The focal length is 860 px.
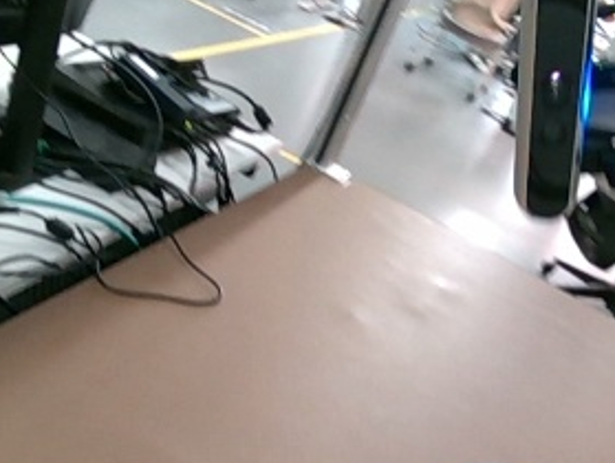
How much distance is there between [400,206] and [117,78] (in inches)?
19.31

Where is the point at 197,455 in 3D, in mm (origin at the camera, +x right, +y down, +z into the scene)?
(-89, 185, 712)

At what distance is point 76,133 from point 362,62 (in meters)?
0.466

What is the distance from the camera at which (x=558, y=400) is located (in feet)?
3.371

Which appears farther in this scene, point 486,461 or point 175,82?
point 175,82

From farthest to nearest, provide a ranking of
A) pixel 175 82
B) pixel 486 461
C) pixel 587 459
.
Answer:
1. pixel 175 82
2. pixel 587 459
3. pixel 486 461

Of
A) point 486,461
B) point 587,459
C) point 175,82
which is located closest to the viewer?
point 486,461

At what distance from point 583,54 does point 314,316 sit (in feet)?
2.402

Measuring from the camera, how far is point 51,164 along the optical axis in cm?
106.6

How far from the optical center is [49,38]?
95.6 centimetres

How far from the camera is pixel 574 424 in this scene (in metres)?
0.991

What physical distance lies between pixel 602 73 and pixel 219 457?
1.680ft

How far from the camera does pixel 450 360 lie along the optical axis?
3.336 feet

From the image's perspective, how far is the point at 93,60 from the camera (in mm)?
1294

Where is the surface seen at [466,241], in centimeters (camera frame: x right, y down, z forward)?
(26.3, 1.7, 139.0)

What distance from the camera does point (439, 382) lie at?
0.960 metres

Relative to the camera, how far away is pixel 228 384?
811 mm

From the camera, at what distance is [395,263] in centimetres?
121.2

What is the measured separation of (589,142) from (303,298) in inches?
28.55

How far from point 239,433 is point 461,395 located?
1.002ft

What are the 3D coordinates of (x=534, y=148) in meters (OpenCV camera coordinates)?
(0.080, -0.029, 0.294)

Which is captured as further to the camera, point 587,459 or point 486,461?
point 587,459
